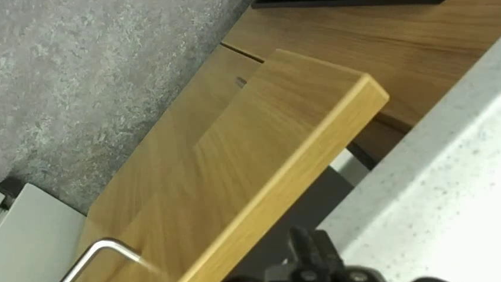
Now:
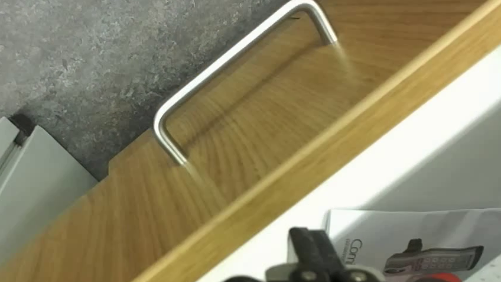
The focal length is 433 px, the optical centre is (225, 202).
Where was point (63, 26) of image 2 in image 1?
[28, 92]
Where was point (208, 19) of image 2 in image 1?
[156, 55]
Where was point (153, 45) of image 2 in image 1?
[112, 90]
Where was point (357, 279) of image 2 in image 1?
on the gripper
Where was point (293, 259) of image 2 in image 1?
on the gripper
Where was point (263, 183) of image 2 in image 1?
moved
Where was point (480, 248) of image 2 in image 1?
out of view
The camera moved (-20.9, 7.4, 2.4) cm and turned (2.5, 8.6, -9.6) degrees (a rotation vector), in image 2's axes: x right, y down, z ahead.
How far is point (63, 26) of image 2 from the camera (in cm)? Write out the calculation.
Same point in image 1: (28, 92)
Lens distortion: small
Corrected for the turn = (28, 92) rotated by (-2.5, -8.6, 9.6) degrees = (-32, 65)
Disparity in x = -32 − 63 = -95 px
Pixels from centre = -32 − 225 = -257 px
Depth = (focal length × move right − pixels from centre × move ahead) / disparity = (433 × (-20.9) − (-257) × 2.4) / (-95) = (-9049.7 − (-616.8)) / (-95) = -8432.9 / (-95) = 88.8 cm
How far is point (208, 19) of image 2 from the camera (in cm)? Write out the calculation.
Same point in image 1: (156, 55)
Lens distortion: small
Corrected for the turn = (156, 55) rotated by (-2.5, -8.6, 9.6) degrees = (114, 56)
Disparity in x = 114 − 208 = -94 px
Pixels from centre = 114 − 225 = -111 px
Depth = (focal length × move right − pixels from centre × move ahead) / disparity = (433 × (-20.9) − (-111) × 2.4) / (-94) = (-9049.7 − (-266.4)) / (-94) = -8783.3 / (-94) = 93.4 cm
